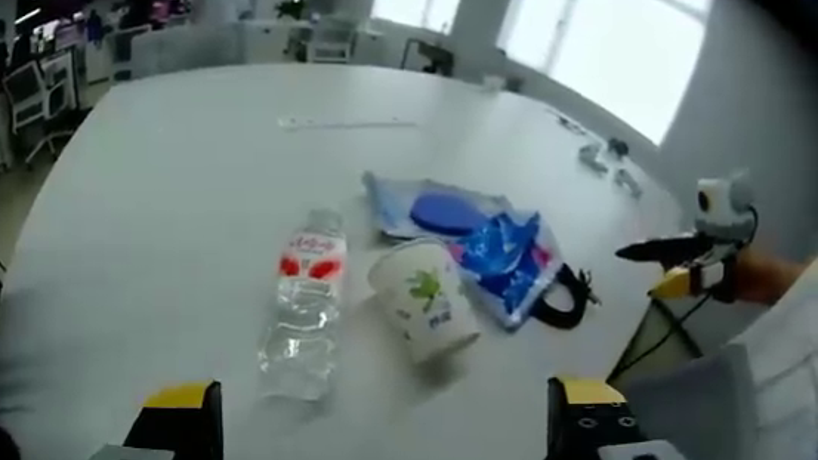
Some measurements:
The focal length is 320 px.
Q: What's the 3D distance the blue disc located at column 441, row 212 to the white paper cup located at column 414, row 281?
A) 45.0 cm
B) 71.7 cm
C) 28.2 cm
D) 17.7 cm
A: D
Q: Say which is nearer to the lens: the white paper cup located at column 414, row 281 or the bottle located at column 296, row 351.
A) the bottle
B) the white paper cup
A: A
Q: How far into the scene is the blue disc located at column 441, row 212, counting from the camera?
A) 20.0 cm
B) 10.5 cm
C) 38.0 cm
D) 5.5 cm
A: C
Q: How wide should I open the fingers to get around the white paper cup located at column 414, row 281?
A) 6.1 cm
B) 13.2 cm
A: A
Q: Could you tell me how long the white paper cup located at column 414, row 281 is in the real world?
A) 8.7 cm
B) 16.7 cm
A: A
